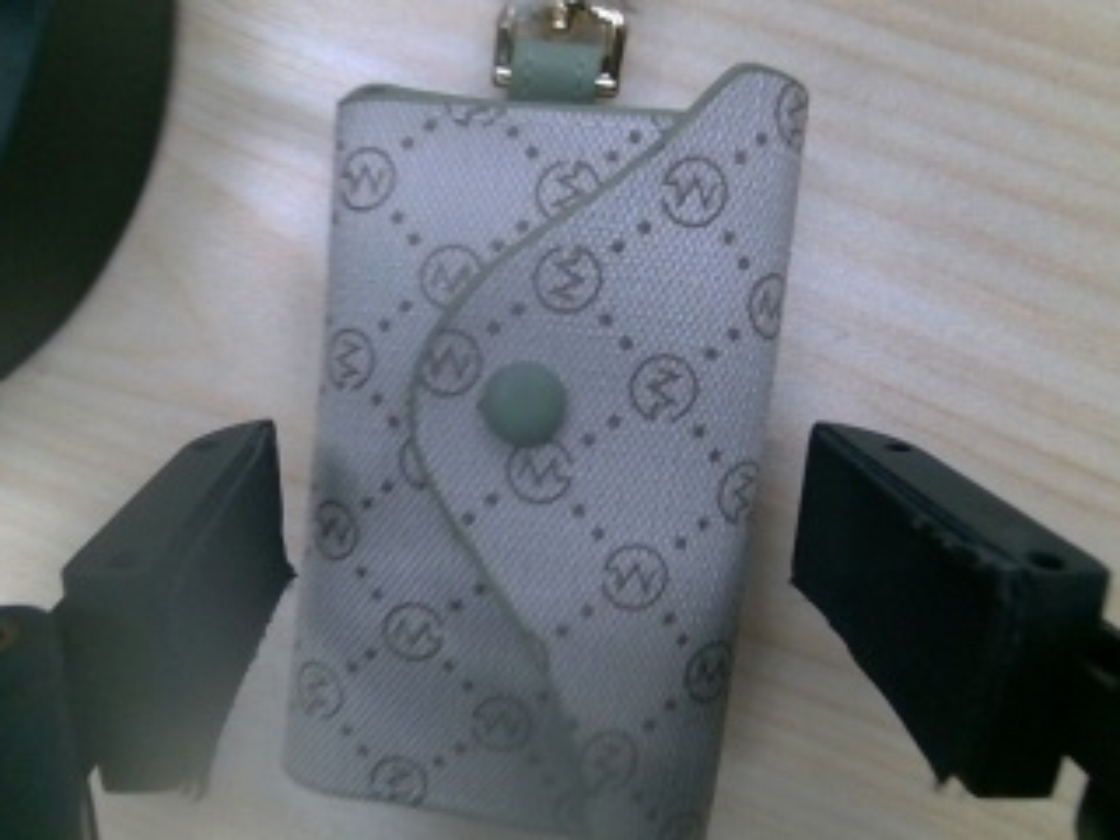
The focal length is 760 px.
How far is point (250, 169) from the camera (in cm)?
12.2
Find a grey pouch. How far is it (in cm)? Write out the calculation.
Position in the image: (554, 435)
Edge pixels: (321, 422), (754, 458)
Size in pixels = √((754 - 321)² + (458 - 422)²) = 434 px
Actual size ≈ 5.8 cm
Depth = focal length · actual size / size in pixels = 760 · 5.8 / 434 = 10.2 cm
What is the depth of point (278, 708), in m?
0.131
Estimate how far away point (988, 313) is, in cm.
11.3
